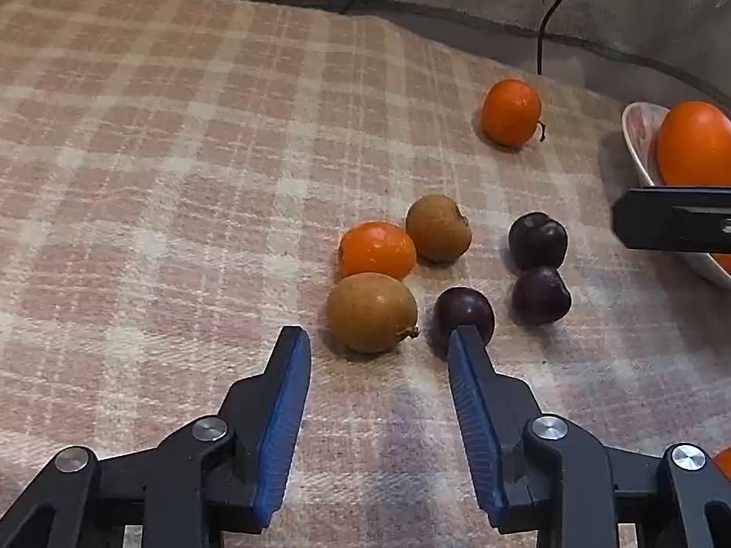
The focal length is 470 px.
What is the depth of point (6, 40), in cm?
19.1
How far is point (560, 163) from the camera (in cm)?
26.8
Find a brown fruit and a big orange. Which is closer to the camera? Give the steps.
Brown fruit: at (437, 229), depth ≈ 18.1 cm
Big orange: at (697, 149), depth ≈ 24.9 cm
Depths: 18.1 < 24.9
Closer to the camera: brown fruit
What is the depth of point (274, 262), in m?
0.165
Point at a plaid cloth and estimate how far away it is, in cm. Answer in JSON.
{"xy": [88, 236], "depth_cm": 14.5}
